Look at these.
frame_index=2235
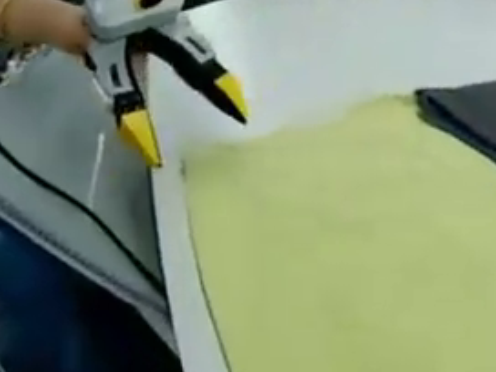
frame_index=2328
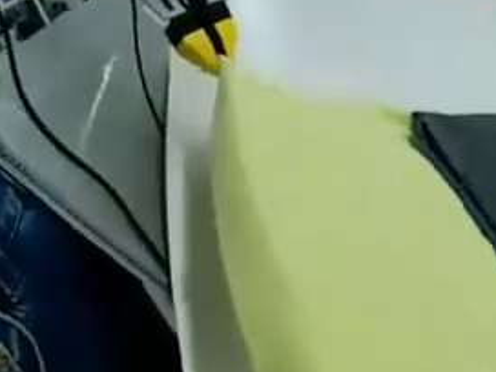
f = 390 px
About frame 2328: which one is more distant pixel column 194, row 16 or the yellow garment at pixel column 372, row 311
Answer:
pixel column 194, row 16
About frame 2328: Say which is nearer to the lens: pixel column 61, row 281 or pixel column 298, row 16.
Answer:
pixel column 61, row 281
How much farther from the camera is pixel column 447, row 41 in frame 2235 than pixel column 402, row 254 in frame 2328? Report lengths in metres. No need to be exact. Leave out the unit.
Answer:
0.32
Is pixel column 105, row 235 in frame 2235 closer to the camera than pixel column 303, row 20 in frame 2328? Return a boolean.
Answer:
True
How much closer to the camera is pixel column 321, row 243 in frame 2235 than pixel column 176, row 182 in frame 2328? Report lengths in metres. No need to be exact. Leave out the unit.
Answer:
0.12
